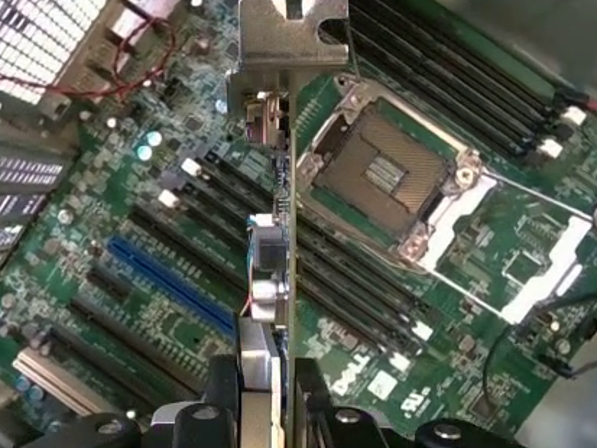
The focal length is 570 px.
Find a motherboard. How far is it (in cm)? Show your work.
Location: (463, 201)
Opposite edges: (72, 100), (527, 412)
Span in pixels = √((527 - 72)² + (412 - 100)²) = 552 px
Real span ≈ 29.9 cm
Distance = focal length × real span / span in pixels = 570 × 29.9 / 552 = 30.9 cm
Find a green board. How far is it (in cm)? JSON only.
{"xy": [116, 177], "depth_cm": 31.7}
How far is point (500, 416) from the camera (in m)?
0.307
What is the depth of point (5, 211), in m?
0.274
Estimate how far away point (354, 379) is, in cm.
31.3
